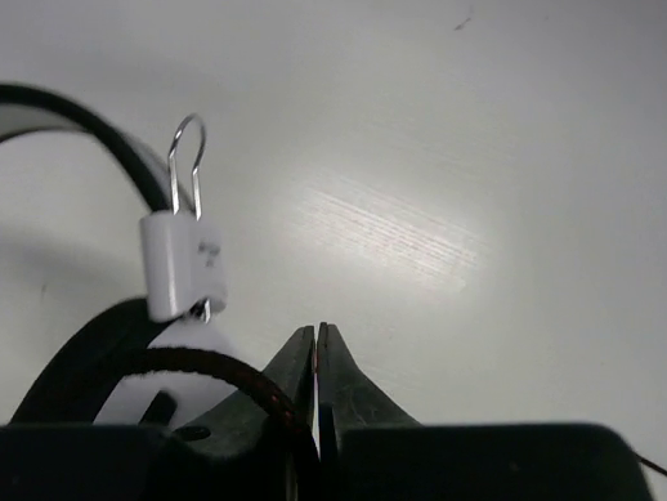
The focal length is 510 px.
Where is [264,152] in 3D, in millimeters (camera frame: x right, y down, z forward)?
(-52, -74, 388)

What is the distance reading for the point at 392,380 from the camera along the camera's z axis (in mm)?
386

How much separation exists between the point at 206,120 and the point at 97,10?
0.366 feet

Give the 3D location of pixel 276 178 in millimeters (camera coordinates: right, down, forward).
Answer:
(-43, -54, 388)

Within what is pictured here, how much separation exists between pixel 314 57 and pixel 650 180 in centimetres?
31.4

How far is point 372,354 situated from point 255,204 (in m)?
0.144

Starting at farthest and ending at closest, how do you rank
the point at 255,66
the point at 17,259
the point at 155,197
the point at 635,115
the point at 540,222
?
the point at 635,115
the point at 540,222
the point at 255,66
the point at 17,259
the point at 155,197

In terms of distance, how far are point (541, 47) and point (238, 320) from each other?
0.346 meters

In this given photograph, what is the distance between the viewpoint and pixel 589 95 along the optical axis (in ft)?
1.469

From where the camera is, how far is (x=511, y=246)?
0.417 meters

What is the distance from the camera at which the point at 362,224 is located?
39.6 centimetres

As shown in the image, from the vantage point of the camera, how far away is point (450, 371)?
1.296ft

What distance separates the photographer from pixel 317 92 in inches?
15.81

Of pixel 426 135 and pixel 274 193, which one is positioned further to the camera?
pixel 426 135

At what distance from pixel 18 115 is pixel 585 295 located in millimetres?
414

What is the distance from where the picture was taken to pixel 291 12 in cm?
40.5

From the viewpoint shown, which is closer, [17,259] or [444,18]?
[17,259]

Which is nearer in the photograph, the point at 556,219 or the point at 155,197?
the point at 155,197

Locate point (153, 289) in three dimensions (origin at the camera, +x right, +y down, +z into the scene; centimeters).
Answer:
(-5.6, 1.2, 15.9)

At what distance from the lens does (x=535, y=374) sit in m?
0.408

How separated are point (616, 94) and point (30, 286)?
0.500 meters

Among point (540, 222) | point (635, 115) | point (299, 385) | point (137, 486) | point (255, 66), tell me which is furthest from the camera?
point (635, 115)

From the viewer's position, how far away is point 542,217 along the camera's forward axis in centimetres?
42.6
